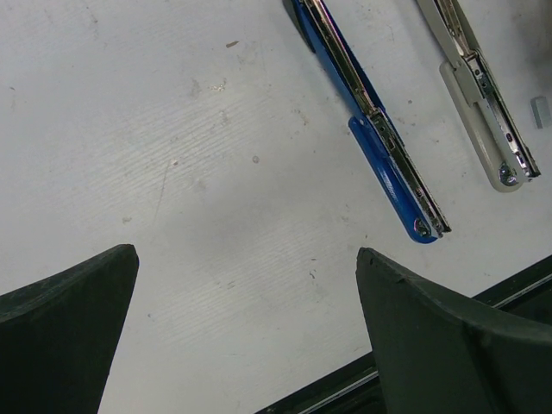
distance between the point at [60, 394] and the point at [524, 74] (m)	0.478
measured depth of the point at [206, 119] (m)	0.354
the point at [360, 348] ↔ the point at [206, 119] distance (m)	0.288
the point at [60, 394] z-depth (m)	0.091
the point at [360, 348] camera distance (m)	0.403
